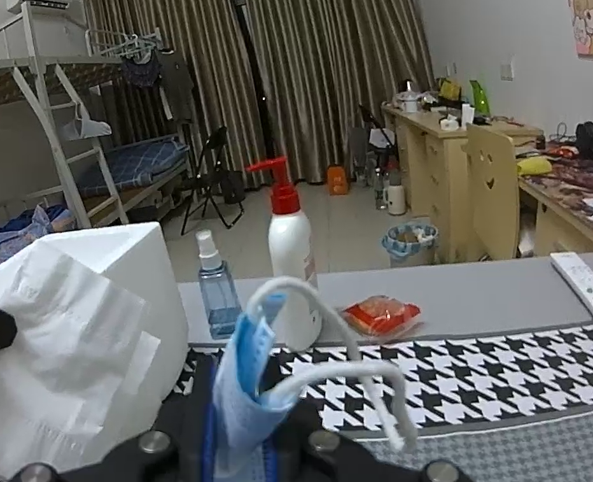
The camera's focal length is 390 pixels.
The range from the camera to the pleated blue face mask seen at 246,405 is 0.076 m.
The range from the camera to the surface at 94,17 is 3.359 m.
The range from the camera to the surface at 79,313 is 0.160 m.
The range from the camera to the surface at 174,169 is 3.426 m.
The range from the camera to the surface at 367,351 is 0.395 m.
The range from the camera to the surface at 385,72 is 3.472 m.
